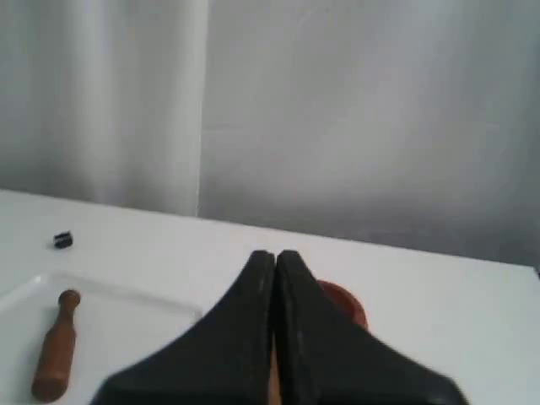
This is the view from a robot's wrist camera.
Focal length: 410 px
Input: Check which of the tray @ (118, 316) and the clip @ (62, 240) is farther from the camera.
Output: The clip.
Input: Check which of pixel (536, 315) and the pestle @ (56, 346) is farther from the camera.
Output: Pixel (536, 315).
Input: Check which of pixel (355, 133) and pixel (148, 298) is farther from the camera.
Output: Pixel (355, 133).
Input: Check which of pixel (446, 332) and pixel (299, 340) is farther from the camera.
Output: Pixel (446, 332).
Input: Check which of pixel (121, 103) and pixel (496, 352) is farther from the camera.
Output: Pixel (121, 103).
